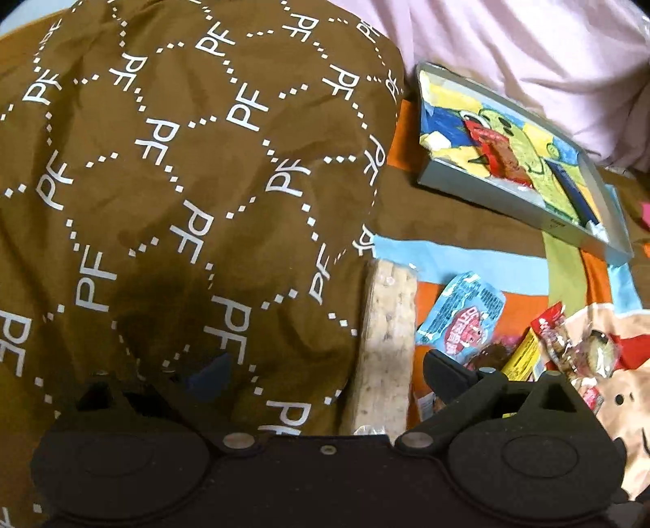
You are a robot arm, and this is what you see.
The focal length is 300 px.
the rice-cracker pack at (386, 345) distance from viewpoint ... 179 mm
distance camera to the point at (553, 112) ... 342 mm
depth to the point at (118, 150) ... 144 mm
